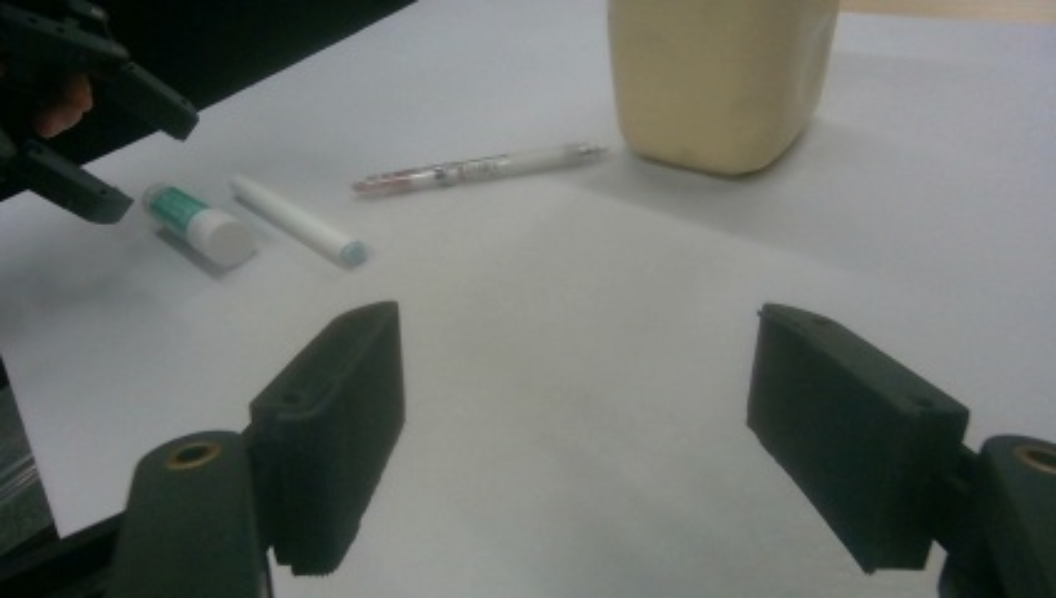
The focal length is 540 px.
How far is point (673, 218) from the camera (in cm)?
25.1
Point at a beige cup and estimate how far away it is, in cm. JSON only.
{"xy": [721, 61], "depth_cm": 21.9}
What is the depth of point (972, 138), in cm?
25.1
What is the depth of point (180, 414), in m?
0.221
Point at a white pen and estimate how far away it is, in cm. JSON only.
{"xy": [496, 168], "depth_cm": 30.1}
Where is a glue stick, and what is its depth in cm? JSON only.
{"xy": [207, 227], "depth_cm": 28.1}
